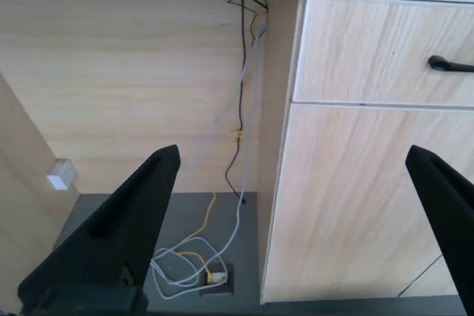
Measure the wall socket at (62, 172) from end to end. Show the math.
Physical span ≈ 10.5 cm
Endpoints: (54, 187), (70, 161)
Span in pixels = √((70 - 54)² + (187 - 161)²) = 31 px
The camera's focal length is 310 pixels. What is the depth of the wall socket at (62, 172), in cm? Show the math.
Distance from the camera = focal length × physical span / span in pixels = 310 × 10.5 / 31 = 105.0 cm
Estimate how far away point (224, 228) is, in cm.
118.8
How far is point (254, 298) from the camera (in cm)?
104.6
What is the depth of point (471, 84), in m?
0.362
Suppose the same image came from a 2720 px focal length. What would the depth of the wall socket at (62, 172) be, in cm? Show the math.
Distance from the camera = focal length × physical span / span in pixels = 2720 × 10.5 / 31 = 921.3 cm
